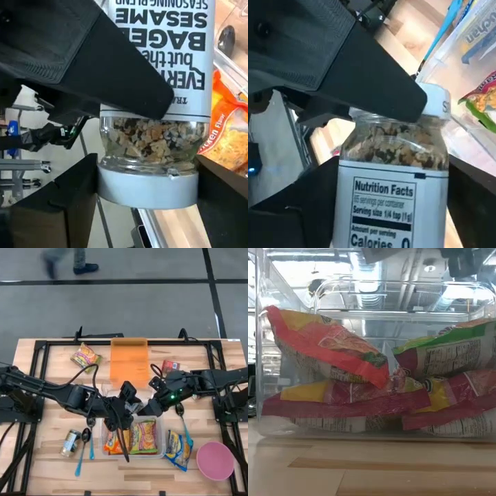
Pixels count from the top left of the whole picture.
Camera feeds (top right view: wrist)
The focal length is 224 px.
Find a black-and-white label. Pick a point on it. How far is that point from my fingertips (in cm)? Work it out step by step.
Where the fingertips would meet: at (394, 165), depth ≈ 11.0 cm
Black-and-white label: at (393, 171), depth ≈ 8.0 cm
Forward = object depth - fingertip depth = 8.0 - 11.0 = -3.0 cm
Right of the fingertips ≈ -0.3 cm
Down from the fingertips ≈ -0.3 cm
Total distance = √(forward² + right² + down²) = √((-3.0)² + (-0.3)² + (-0.3)²) = 3.0 cm
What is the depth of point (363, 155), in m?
0.084
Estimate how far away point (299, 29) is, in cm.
7.8
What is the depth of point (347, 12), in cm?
7.6
